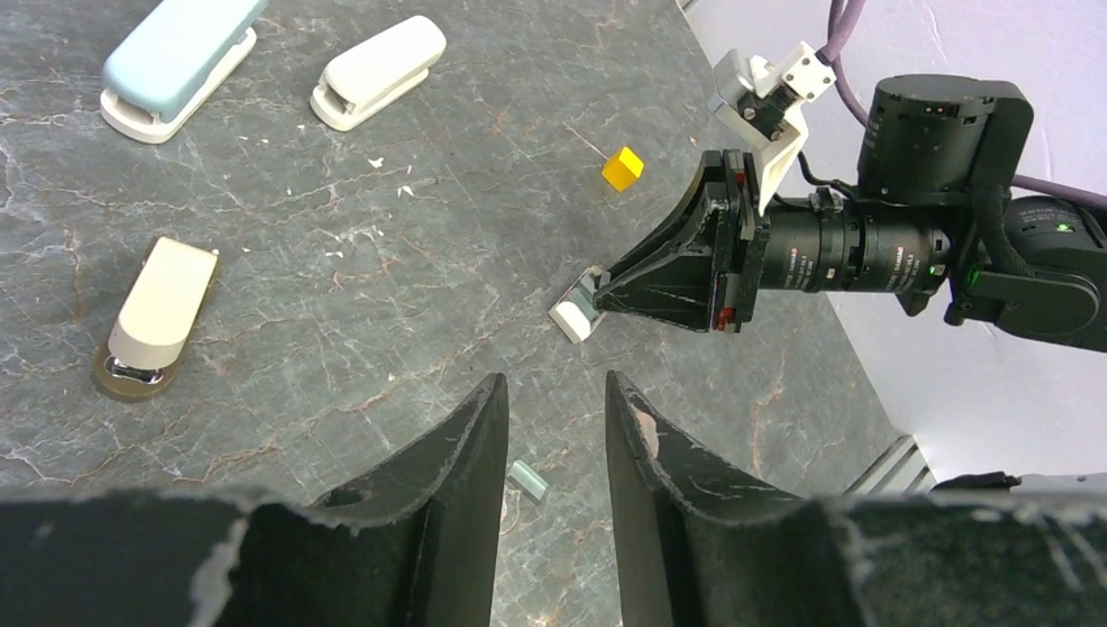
Prompt: Length of the beige stapler at (140, 355)? Tell me briefly.
Response: Probably 6.7 centimeters.

Prompt: The yellow cube at (624, 166) is how far from the camera? Tell me briefly.
Response: That's 50.1 centimeters.

Prompt: Tell me how far into the scene the beige stapler at (140, 355) sits, measured from the camera. Tell me briefly.
Response: 20.0 centimeters.

